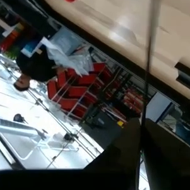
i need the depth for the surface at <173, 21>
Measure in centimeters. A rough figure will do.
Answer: 20 cm
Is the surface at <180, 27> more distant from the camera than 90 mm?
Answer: yes
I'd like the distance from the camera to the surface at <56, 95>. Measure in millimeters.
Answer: 4411 mm
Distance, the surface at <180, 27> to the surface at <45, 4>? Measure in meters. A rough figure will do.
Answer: 0.45 m
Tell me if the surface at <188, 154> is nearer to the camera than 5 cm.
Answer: no
